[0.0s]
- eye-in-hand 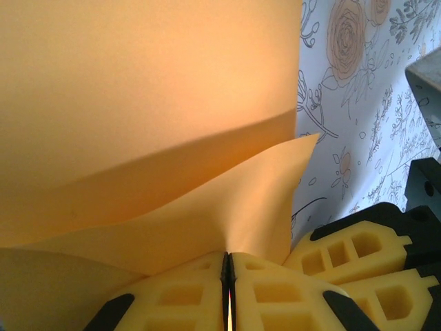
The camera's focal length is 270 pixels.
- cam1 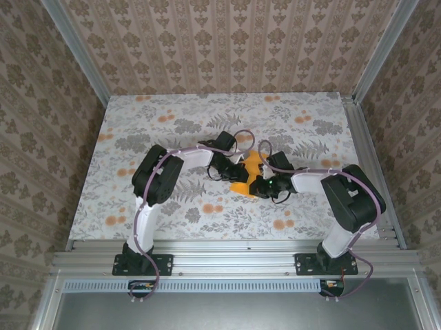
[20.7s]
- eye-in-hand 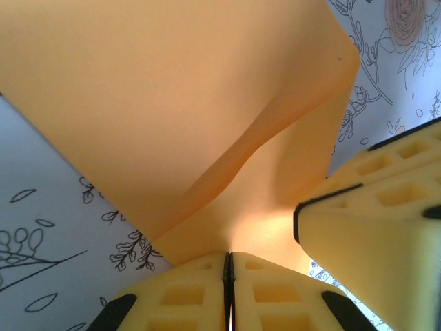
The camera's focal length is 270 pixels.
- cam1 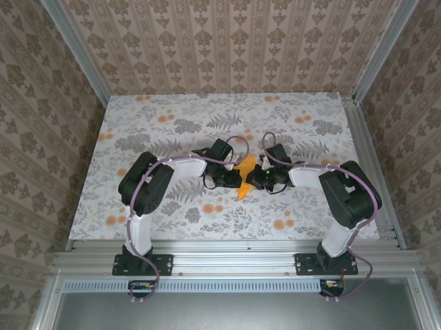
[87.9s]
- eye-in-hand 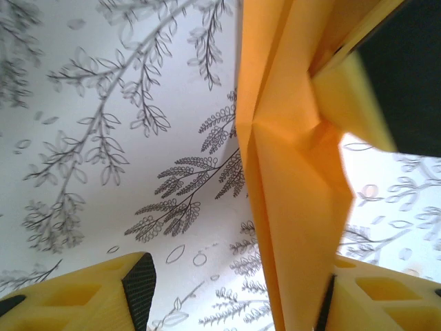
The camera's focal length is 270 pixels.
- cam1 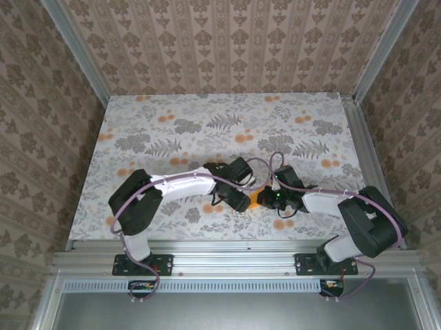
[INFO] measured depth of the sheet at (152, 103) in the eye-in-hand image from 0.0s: 6.4 cm
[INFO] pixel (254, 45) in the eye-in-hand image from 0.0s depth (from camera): 8.2 cm
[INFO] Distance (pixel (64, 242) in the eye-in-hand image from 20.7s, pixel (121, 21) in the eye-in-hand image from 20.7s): 5.5 cm
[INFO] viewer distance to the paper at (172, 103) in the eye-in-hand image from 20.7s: 7.3 cm
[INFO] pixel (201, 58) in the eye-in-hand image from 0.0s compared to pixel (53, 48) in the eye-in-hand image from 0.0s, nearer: pixel (53, 48) in the eye-in-hand image from 0.0s
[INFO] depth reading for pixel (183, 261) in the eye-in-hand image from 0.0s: 8.1 cm
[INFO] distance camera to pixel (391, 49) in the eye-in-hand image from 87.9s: 6.7 cm
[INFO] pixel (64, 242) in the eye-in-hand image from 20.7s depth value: 6.5 cm
